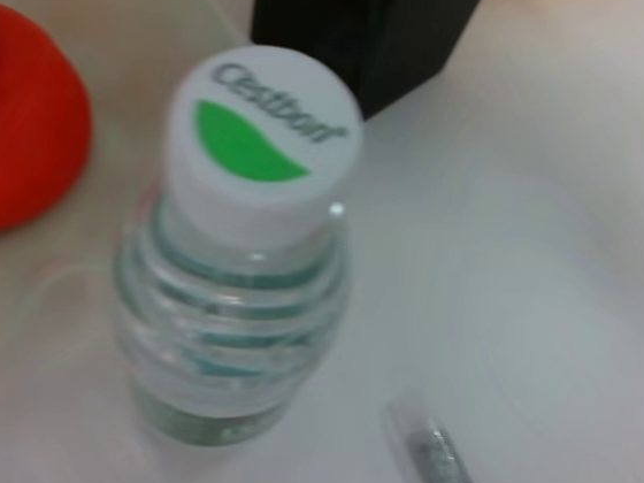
A string stretched from point (78,413) to the bottle at pixel (243,244) would measure 16.7 cm.
The distance from the camera to the bottle at pixel (243,244) is 12.1 cm.
Measured from the camera, the farther of point (542,159) and the orange at pixel (12,128) is point (542,159).
The straight-line distance between the grey art knife at pixel (438,461) and the orange at pixel (12,128) is 20.0 cm.
The distance between the lens and the grey art knife at pixel (438,461) is 27.2 cm.
Given point (445,414) and point (497,204), the farther one from the lens is point (497,204).
